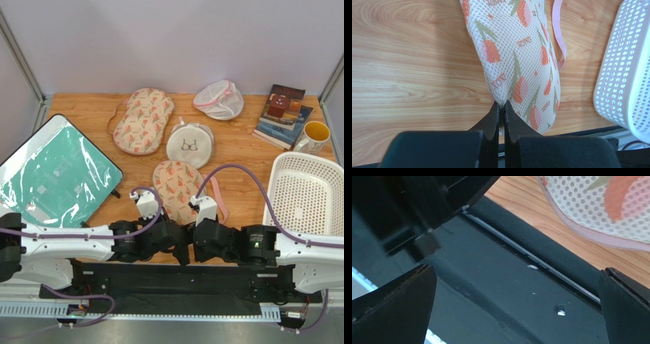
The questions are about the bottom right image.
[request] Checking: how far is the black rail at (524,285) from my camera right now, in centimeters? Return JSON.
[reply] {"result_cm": 27.4}
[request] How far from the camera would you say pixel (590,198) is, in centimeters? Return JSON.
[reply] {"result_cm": 16.1}
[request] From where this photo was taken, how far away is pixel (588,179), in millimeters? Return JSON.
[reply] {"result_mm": 156}
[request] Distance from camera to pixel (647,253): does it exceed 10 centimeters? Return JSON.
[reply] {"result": true}
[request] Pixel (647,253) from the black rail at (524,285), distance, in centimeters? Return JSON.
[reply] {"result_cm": 10.0}
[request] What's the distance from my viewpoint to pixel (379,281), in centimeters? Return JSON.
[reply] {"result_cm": 34.0}
